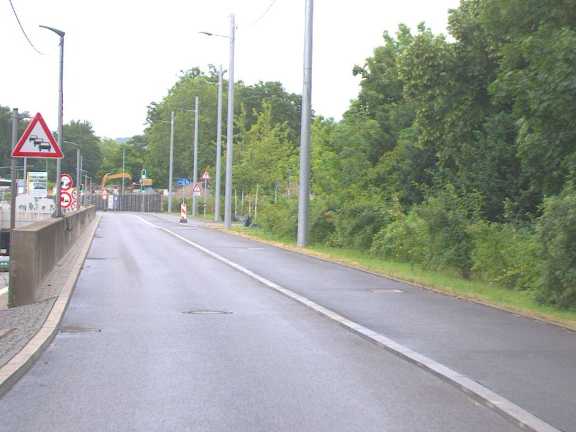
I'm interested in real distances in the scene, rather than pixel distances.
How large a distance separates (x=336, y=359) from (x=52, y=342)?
10.2 ft

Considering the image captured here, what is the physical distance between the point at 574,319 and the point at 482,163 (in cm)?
2486

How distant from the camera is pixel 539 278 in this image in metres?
28.5

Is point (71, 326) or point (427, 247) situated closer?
point (71, 326)

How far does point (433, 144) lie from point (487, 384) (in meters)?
41.7

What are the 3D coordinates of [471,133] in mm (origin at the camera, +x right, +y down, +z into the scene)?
(5602, -2500, 49651)

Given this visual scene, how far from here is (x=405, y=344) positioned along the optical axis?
18.0 metres

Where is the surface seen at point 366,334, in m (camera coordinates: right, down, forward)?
(0.94, 1.41, 19.53)

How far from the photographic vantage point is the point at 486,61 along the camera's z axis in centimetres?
5039

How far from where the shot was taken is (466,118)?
4927cm

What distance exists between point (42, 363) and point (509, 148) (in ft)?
99.2

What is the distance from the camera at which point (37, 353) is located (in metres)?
16.4

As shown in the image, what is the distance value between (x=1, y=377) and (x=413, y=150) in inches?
1809

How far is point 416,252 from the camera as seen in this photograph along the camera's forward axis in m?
42.0

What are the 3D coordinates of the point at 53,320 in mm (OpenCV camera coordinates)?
(-3027, 1340, 21066)

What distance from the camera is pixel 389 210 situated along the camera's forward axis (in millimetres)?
47522

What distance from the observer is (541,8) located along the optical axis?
112 feet

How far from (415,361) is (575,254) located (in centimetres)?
743

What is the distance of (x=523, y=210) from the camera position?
41389 millimetres
